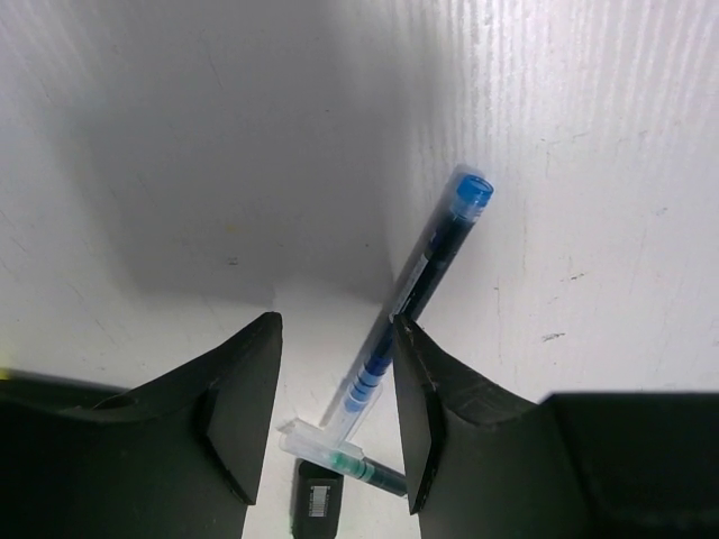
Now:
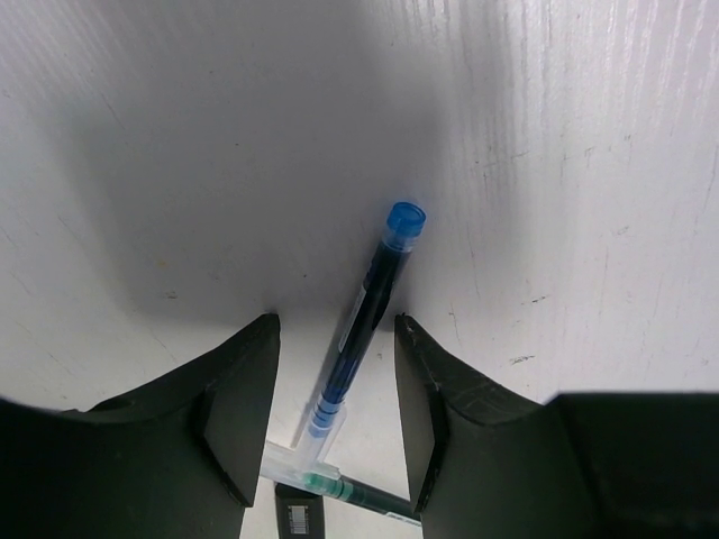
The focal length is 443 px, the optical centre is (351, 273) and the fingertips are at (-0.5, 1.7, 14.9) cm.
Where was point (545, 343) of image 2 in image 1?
[577, 320]
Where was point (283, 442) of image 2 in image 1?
[313, 421]
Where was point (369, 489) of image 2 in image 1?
[389, 471]
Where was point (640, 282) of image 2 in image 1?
[670, 262]
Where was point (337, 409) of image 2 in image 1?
[378, 382]
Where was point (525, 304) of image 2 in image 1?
[564, 281]
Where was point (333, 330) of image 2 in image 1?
[382, 302]
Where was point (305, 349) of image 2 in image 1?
[351, 320]
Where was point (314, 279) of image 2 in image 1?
[374, 249]
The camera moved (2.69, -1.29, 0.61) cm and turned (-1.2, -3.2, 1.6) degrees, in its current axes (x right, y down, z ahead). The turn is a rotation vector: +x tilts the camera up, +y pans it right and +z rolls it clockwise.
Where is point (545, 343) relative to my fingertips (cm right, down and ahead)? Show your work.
In image 1: (577, 320)
Lens distortion: small
With the camera's turn undone = (577, 320) rotated by (1.2, 3.2, -1.6) degrees = (610, 305)
Parallax in x = 610 − 545 = 65 px
Pixels from centre = 610 − 351 = 259 px
Depth = (focal length × move right − pixels from centre × move ahead) ÷ parallax = (443 × 2.69 − 259 × 0.61) ÷ 65 = (1191.67 − 157.99) ÷ 65 = 1033.68 ÷ 65 = 15.9 cm
Right of the camera = (x − centre x) × depth ÷ focal length = (545 − 351) × 15.9 ÷ 443 = 7.0 cm
Down from the camera = (y − centre y) × depth ÷ focal length = (343 − 273) × 15.9 ÷ 443 = 2.5 cm
Offset = (right, down, depth) − fingertips = (7.0, 2.5, 15.9) − (-0.5, 1.7, 14.9) = (7.5, 0.8, 1.0) cm
Between the fingers? no
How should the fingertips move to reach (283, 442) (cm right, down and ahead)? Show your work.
In image 1: (313, 421)
Lens distortion: small
With the camera's turn undone = (313, 421) rotated by (1.2, 3.2, -1.6) degrees = (342, 411)
Parallax in x = 342 − 283 = 59 px
Pixels from centre = 342 − 351 = -9 px
Depth = (focal length × move right − pixels from centre × move ahead) ÷ parallax = (443 × 2.69 − (-9) × 0.61) ÷ 59 = (1191.67 − (-5.49)) ÷ 59 = 1197.16 ÷ 59 = 20.3 cm
Right of the camera = (x − centre x) × depth ÷ focal length = (283 − 351) × 20.3 ÷ 443 = -3.1 cm
Down from the camera = (y − centre y) × depth ÷ focal length = (442 − 273) × 20.3 ÷ 443 = 7.7 cm
Offset = (right, down, depth) − fingertips = (-3.1, 7.7, 20.3) − (-0.5, 1.7, 14.9) = (-2.6, 6.0, 5.4) cm
Between the fingers? no
